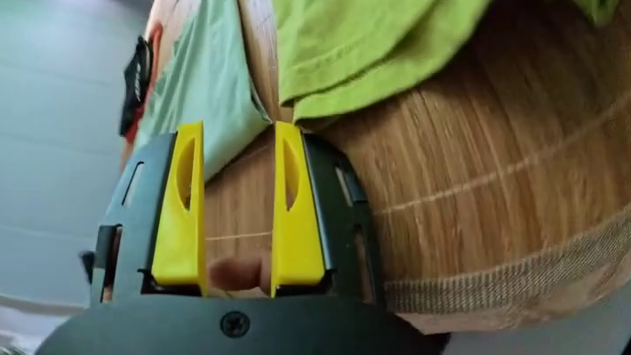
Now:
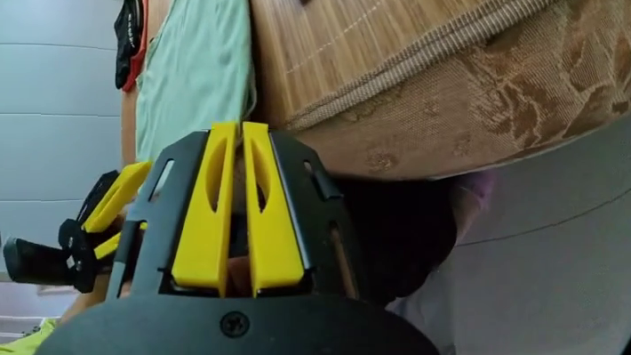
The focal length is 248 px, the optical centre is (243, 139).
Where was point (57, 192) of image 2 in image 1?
[53, 227]
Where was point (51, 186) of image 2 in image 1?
[48, 220]
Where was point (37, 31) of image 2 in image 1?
[52, 61]
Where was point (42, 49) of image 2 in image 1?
[54, 80]
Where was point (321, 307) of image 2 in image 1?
on the gripper
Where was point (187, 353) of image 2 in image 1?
on the gripper
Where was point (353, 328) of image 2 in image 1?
on the gripper
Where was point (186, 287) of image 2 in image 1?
on the gripper
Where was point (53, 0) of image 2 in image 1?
[71, 31]
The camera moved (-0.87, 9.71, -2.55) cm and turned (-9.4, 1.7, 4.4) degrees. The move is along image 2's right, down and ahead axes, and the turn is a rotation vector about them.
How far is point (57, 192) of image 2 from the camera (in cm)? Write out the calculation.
Match in image 1: (53, 227)
Lens distortion: too large to triangulate
Depth by eye: about 135.9 cm
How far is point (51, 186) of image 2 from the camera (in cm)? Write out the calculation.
Match in image 1: (48, 220)
Lens distortion: too large to triangulate
Depth by eye: about 135.2 cm
